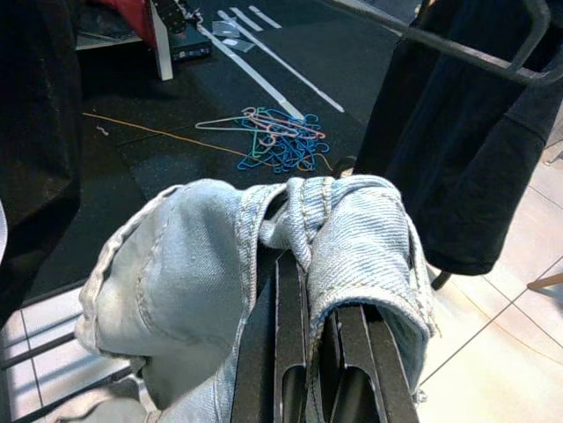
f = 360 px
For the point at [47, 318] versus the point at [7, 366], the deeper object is the point at [47, 318].
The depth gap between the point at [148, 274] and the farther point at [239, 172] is 100.9 cm.
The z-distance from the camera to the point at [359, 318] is 7.1 cm.
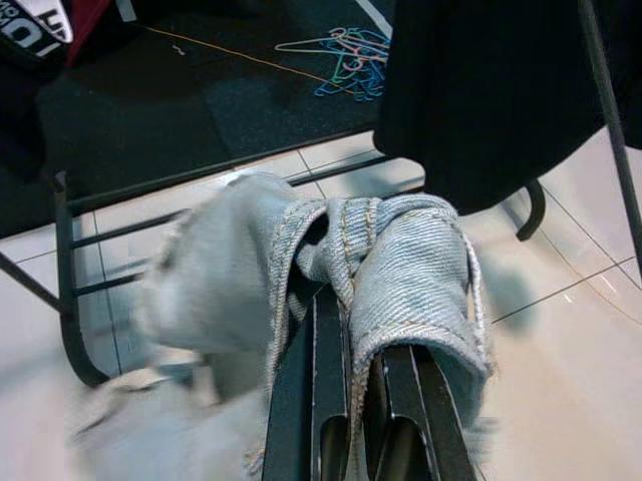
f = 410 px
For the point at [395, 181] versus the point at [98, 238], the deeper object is the point at [395, 181].
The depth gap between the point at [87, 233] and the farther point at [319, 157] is 15.2 cm.
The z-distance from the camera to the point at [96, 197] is 85.9 cm.
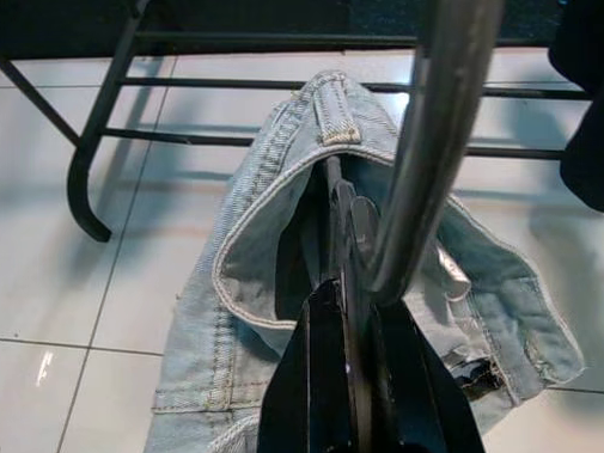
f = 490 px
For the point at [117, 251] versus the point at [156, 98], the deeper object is the point at [156, 98].
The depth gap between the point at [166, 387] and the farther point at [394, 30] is 82.5 cm.
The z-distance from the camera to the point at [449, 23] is 6.3 cm.
